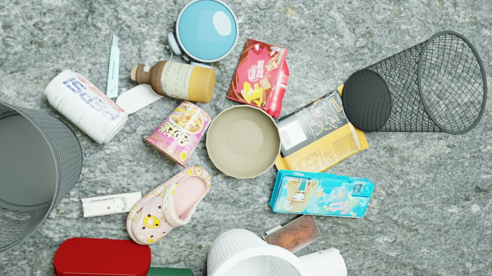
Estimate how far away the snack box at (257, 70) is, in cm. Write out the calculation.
Edge pixels: (269, 44), (249, 104)
Real size across the line of sight ~ 13.3 cm
Apparent size = sqrt((269 - 249)**2 + (104 - 44)**2) = 63 px
Focal length ~ 350 px
Distance = focal length * real size / apparent size = 350 * 13.3 / 63 = 73.9 cm
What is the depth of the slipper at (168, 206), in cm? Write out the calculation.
Edge pixels: (128, 233), (211, 178)
Real size across the line of sight ~ 19.6 cm
Apparent size = sqrt((211 - 128)**2 + (233 - 178)**2) = 100 px
Distance = focal length * real size / apparent size = 350 * 19.6 / 100 = 68.6 cm
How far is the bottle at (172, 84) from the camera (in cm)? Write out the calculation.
Edge pixels: (130, 71), (214, 87)
Real size across the line of sight ~ 16.2 cm
Apparent size = sqrt((214 - 130)**2 + (87 - 71)**2) = 86 px
Distance = focal length * real size / apparent size = 350 * 16.2 / 86 = 65.9 cm
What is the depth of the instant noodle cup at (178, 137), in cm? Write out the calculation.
Edge pixels: (197, 105), (163, 154)
Real size across the line of sight ~ 11.7 cm
Apparent size = sqrt((197 - 163)**2 + (154 - 105)**2) = 60 px
Distance = focal length * real size / apparent size = 350 * 11.7 / 60 = 68.2 cm
